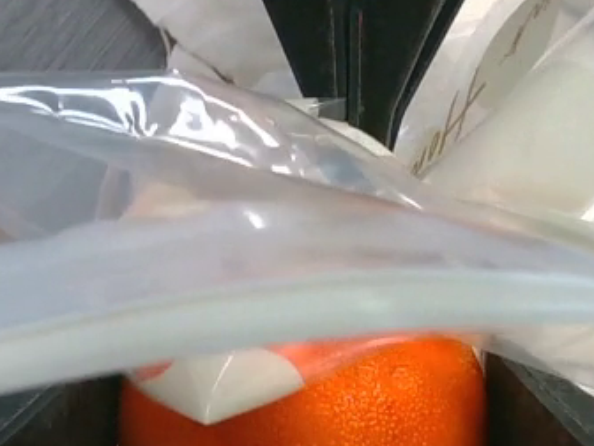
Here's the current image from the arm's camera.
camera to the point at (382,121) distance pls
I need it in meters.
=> 0.164
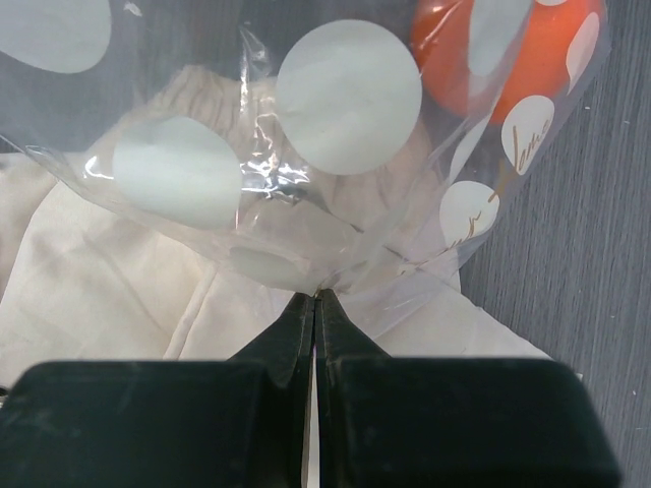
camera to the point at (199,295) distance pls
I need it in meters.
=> 0.181
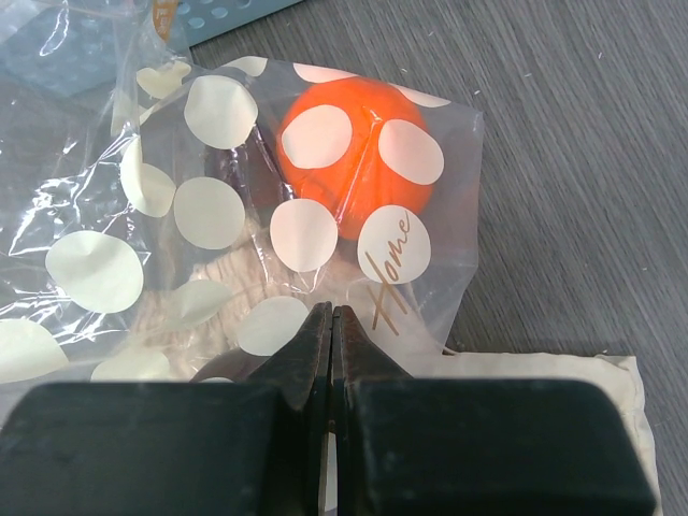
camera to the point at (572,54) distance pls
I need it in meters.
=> 0.220
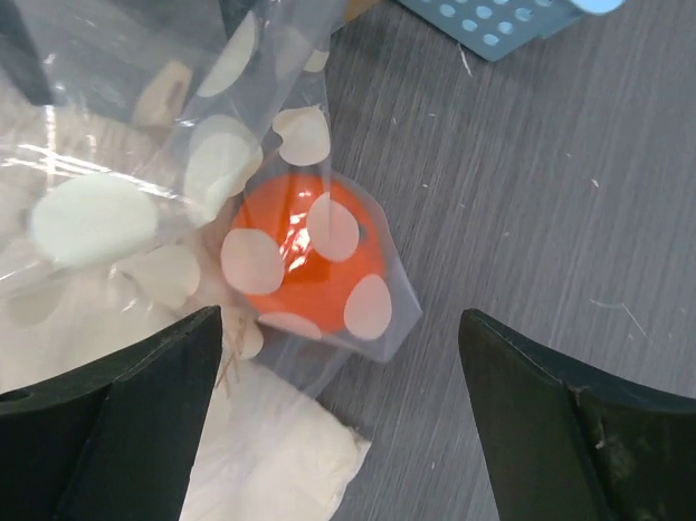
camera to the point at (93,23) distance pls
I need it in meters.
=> 0.220
